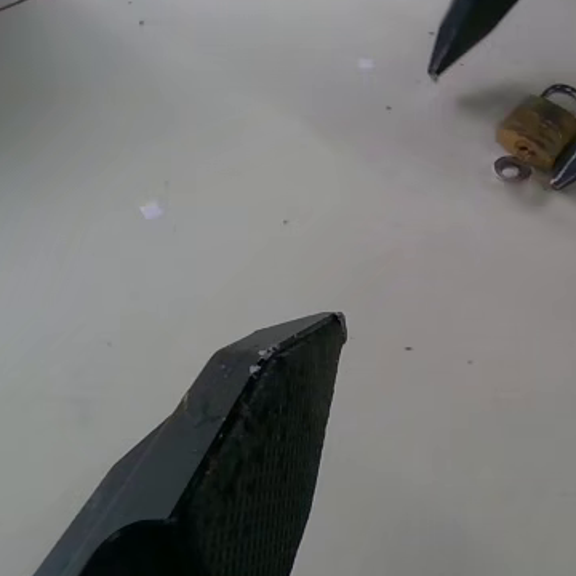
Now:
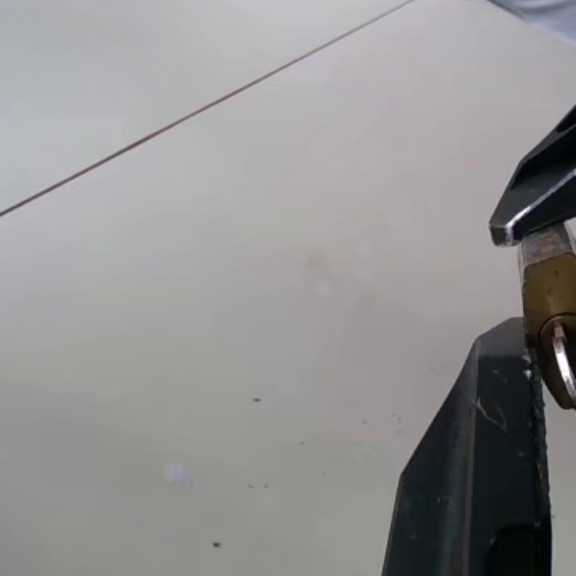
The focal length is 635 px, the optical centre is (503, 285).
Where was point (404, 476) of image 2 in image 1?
on the gripper
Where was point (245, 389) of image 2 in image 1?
[420, 34]
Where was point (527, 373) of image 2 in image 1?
on the gripper
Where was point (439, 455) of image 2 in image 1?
on the gripper
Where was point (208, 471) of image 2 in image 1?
[385, 76]
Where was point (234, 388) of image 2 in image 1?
[412, 32]
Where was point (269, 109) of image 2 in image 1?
out of view
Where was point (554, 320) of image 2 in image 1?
on the gripper
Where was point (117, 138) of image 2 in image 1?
out of view
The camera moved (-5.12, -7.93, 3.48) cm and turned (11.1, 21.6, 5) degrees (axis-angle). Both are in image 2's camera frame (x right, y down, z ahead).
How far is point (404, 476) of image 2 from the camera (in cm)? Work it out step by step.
In image 1: it moves with the camera, so can't triangulate
Estimated depth ≈ 6.8 cm
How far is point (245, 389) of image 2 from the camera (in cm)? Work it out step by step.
In image 1: (420, 34)
Lens distortion: small
With the camera's turn undone = (420, 34) rotated by (-11.1, -21.6, -5) degrees = (144, 165)
Parallax in y = 165 − 389 = -224 px
Pixels from centre = 165 − 285 = -120 px
Depth = (focal length × move down − pixels from centre × move ahead) ÷ parallax = (635 × (-7.93) − (-120) × 3.48) ÷ (-224) = (-5035.55 − (-417.6)) ÷ (-224) = -4617.95 ÷ (-224) = 20.6 cm
